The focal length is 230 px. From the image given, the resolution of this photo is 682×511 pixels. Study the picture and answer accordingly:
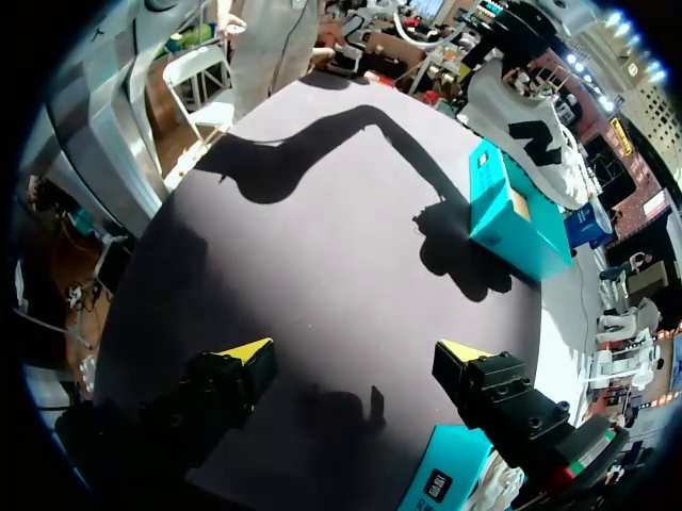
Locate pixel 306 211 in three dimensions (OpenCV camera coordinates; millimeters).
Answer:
(-90, -92, 394)

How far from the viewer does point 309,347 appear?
12.35 inches

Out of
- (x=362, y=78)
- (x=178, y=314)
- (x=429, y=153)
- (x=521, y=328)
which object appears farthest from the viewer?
(x=362, y=78)

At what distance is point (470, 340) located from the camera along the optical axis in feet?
1.278

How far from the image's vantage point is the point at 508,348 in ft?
1.337

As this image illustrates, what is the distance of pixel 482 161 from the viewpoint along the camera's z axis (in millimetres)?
530

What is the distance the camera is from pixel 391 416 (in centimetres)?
30.2

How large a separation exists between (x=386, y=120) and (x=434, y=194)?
289 mm

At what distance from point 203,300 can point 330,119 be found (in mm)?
525

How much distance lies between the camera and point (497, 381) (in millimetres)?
62

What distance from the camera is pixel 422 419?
0.310 meters

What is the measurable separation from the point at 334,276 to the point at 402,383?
0.702ft

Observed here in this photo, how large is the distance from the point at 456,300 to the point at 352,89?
0.736 meters

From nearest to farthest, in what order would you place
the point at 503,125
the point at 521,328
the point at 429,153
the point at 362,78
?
1. the point at 503,125
2. the point at 521,328
3. the point at 429,153
4. the point at 362,78

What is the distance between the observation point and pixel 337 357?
0.319 meters

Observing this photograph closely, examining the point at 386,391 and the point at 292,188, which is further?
the point at 292,188

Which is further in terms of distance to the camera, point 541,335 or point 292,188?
point 541,335

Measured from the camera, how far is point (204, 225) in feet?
1.082

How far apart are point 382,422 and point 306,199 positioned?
1.359 feet

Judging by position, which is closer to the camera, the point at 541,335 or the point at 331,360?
the point at 331,360

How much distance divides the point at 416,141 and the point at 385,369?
23.40 inches

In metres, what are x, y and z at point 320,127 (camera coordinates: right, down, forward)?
(-0.091, -0.341, 0.491)

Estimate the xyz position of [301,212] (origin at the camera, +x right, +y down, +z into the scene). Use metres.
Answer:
(-0.099, -0.089, 0.390)
